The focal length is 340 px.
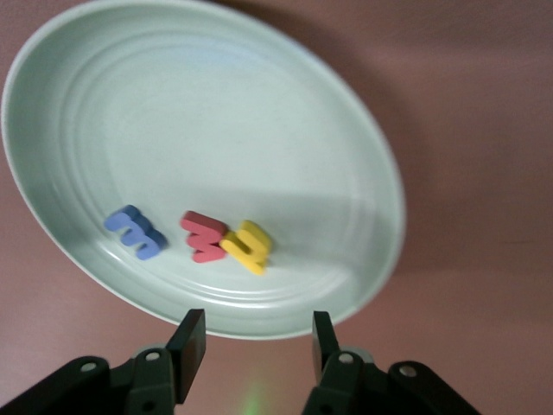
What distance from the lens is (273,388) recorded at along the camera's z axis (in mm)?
327

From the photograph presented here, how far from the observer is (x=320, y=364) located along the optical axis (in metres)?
0.132

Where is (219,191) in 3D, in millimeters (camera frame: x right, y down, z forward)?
(-33, -11, 184)

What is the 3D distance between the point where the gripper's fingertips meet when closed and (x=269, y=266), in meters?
0.055

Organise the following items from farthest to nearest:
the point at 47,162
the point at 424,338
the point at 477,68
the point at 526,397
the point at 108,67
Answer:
the point at 526,397 > the point at 424,338 > the point at 47,162 > the point at 108,67 > the point at 477,68

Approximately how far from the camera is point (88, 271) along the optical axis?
0.214 meters

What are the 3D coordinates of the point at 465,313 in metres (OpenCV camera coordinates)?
(0.120, 0.066, 0.214)

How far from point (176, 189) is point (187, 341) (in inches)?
3.45

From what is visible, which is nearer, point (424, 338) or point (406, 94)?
point (406, 94)

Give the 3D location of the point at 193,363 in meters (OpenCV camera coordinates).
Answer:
(-0.036, 0.065, 0.142)

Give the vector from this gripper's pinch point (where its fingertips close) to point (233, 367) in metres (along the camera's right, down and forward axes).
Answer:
(-0.033, 0.085, 0.151)

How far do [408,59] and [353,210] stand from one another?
0.073 m

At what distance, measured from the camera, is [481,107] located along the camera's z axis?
13.8cm

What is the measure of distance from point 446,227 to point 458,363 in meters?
0.135

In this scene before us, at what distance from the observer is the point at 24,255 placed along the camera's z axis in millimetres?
267

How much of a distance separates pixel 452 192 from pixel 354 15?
3.70 inches

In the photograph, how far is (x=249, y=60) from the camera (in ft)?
0.445

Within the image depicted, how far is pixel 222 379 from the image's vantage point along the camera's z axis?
0.336 m

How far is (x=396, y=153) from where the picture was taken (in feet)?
0.513

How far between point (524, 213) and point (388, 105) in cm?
9.0

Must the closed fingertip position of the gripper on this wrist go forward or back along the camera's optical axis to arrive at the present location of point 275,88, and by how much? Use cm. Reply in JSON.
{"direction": "back", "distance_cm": 2.1}

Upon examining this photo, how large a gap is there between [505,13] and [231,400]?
1.291 ft

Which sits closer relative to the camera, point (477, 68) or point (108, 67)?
point (477, 68)

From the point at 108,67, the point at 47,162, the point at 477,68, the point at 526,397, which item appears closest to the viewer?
the point at 477,68

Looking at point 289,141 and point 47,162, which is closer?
point 289,141

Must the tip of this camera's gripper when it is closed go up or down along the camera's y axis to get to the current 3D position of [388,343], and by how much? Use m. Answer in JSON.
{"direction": "down", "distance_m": 0.036}

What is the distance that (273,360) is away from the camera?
0.295 m
